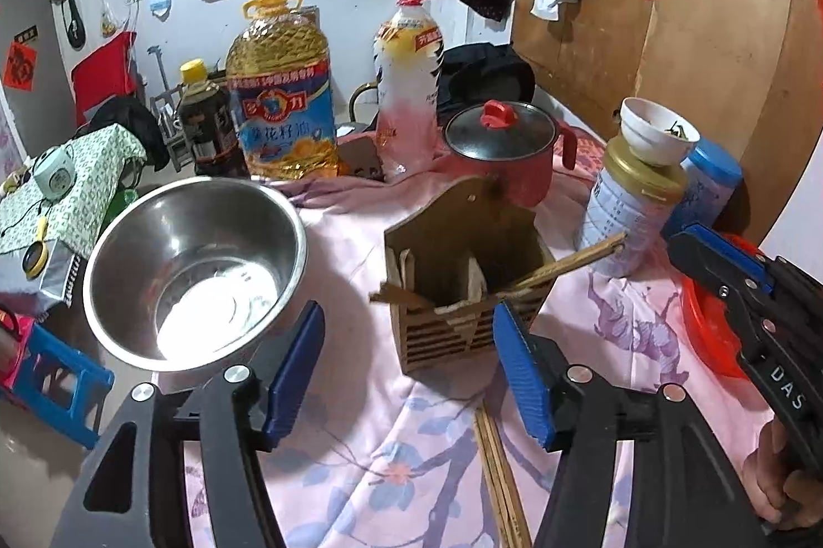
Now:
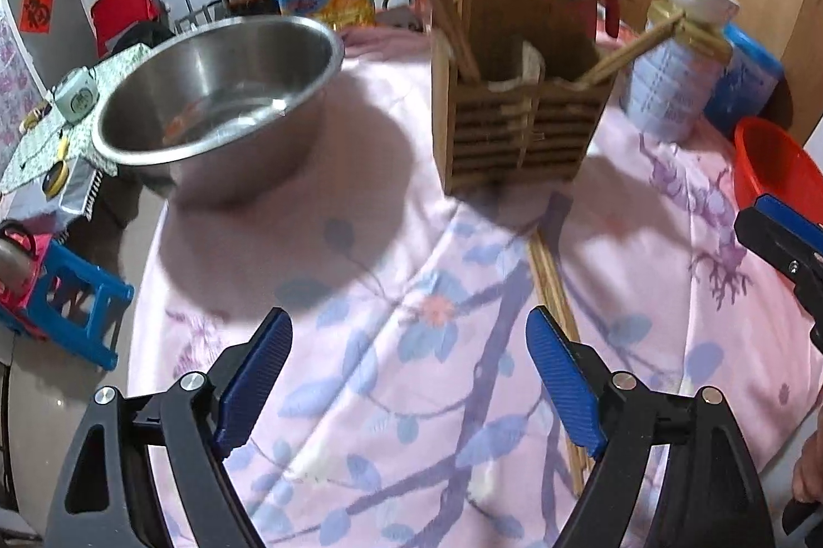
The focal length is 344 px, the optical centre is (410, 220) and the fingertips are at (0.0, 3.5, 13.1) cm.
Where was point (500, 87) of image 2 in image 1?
[446, 309]
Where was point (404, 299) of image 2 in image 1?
[372, 465]
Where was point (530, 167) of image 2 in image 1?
[477, 347]
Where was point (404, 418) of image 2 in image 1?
out of view
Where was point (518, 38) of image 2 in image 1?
[465, 250]
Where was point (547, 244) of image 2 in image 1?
[491, 413]
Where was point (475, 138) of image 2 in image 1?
[426, 342]
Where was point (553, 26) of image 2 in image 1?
[500, 226]
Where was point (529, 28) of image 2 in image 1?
[476, 232]
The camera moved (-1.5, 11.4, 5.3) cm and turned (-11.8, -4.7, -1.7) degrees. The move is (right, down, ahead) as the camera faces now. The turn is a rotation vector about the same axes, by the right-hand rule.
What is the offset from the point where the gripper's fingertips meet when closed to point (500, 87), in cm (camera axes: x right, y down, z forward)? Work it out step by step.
Match in image 1: (446, 309)
Lens distortion: too large to triangulate
Depth ≈ 22.9 cm
Right of the camera ≈ 6.5 cm
Down from the camera ≈ -9.7 cm
Offset = (right, down, depth) - fingertips = (6.5, -9.7, 22.9) - (0.0, 3.5, 13.1) = (6.5, -13.2, 9.8) cm
Between the fingers? no
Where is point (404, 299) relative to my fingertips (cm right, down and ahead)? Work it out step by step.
Match in image 1: (372, 465)
Lens distortion: too large to triangulate
Depth ≈ 26.0 cm
Right of the camera = (x - centre x) · depth / focal length = (404 - 410) · 26.0 / 344 = -0.5 cm
Down from the camera = (y - centre y) · depth / focal length = (299 - 220) · 26.0 / 344 = 6.0 cm
Offset = (right, down, depth) - fingertips = (-0.5, 6.0, 26.0) - (0.0, 3.5, 13.1) = (-0.5, 2.5, 12.9) cm
Between the fingers? no
